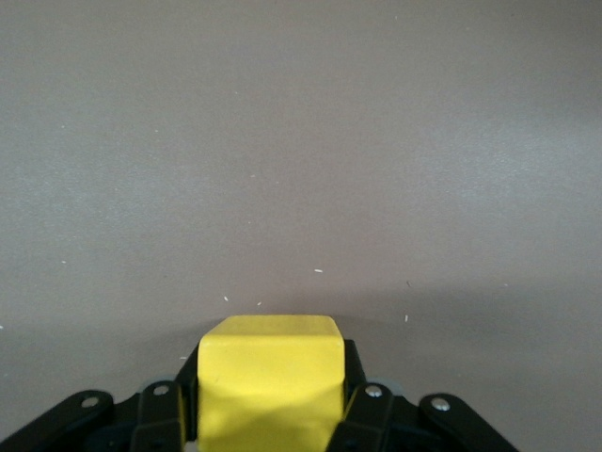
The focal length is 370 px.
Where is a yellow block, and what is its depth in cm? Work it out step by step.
Position in the image: (273, 369)
Endpoints: (199, 383), (342, 383)
Size in the image = 342 - 199 = 143 px
Real size ≈ 4.6 cm
Depth = focal length * real size / size in the image = 370 * 4.6 / 143 = 11.9 cm
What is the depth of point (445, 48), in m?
0.188
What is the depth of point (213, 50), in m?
0.183
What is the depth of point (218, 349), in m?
0.117
